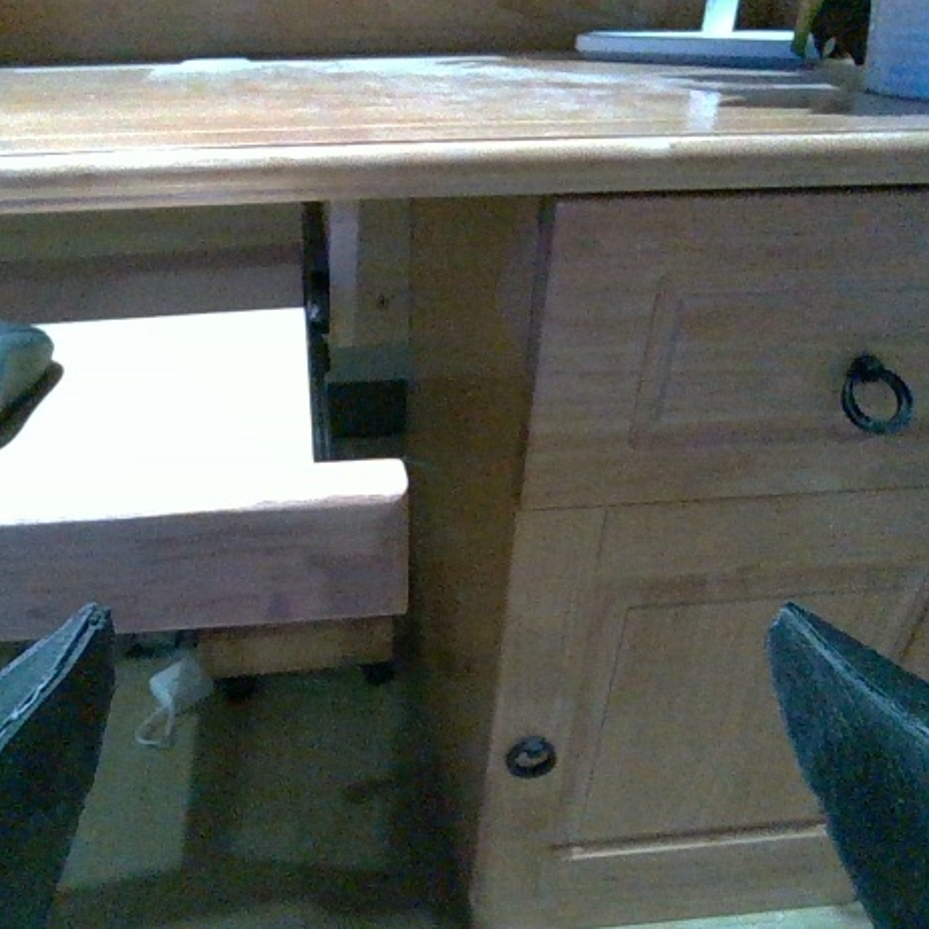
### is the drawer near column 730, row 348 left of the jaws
nope

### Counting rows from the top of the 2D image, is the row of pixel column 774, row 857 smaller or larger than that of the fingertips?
larger

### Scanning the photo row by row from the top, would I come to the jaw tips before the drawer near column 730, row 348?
nope

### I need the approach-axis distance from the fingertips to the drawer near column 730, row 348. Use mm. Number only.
347

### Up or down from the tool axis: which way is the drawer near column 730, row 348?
down

